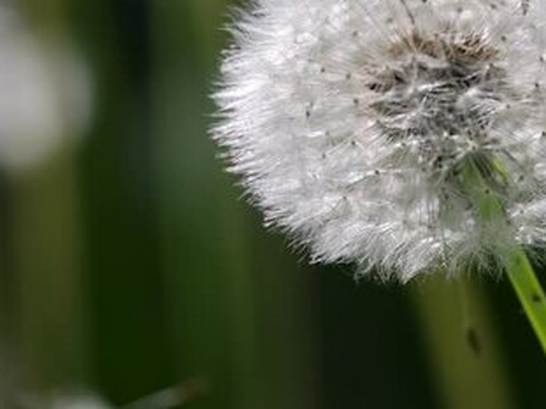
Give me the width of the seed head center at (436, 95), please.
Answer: 1.2 cm
